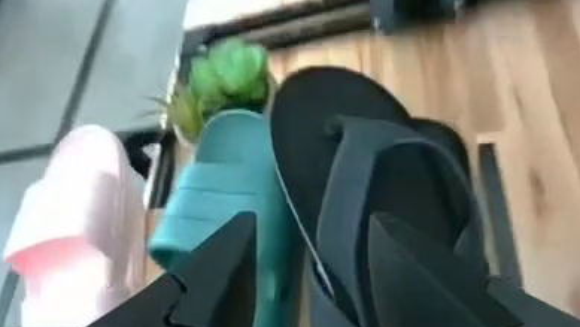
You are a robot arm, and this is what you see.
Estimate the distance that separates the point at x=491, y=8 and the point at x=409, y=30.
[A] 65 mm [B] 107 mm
B
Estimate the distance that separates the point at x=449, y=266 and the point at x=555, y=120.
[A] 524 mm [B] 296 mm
A
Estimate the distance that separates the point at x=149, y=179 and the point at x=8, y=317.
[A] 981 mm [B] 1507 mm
B
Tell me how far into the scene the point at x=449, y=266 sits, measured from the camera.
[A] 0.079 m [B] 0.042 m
A
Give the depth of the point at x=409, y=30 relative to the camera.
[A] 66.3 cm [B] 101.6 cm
A
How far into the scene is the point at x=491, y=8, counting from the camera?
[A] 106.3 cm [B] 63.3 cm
B
